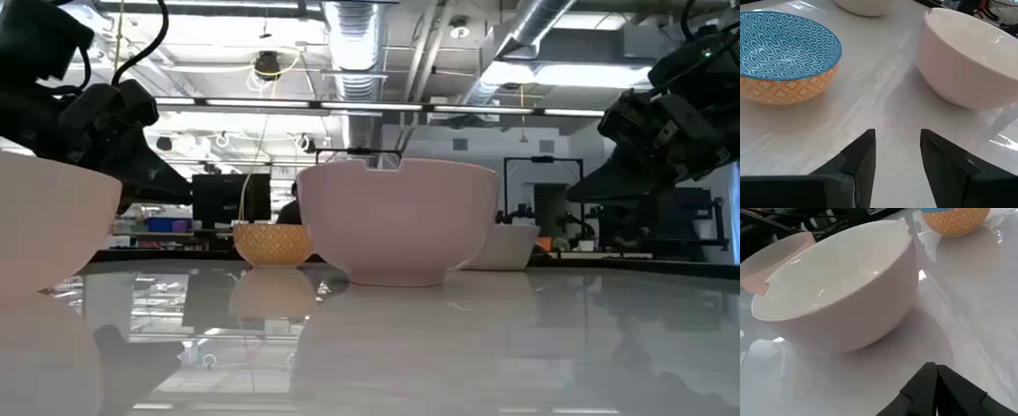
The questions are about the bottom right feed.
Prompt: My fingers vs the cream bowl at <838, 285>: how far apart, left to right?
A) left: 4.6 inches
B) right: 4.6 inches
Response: A

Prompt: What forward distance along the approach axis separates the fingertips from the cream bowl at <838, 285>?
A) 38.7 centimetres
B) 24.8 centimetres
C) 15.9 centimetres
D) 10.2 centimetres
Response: B

